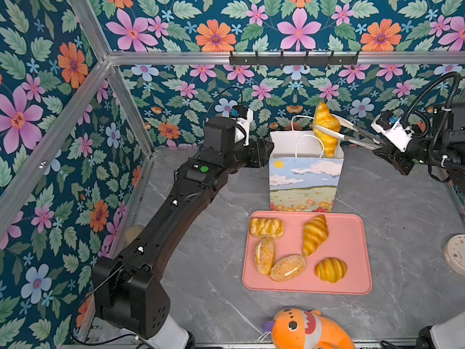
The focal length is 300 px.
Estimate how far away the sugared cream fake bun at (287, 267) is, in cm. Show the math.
Actual size ≈ 10.8 cm
Endpoints: (274, 280), (300, 254)
Size in the image = √((300 − 274)² + (280 − 254)²) = 37 px
Depth = focal length × actual size ÷ size in the image = 300 × 10.8 ÷ 37 = 87.6 cm
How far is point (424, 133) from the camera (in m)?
0.627
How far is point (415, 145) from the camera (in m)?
0.636
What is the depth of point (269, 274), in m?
0.887
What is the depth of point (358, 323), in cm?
82.4
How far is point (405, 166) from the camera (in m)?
0.671
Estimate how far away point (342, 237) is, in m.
0.970
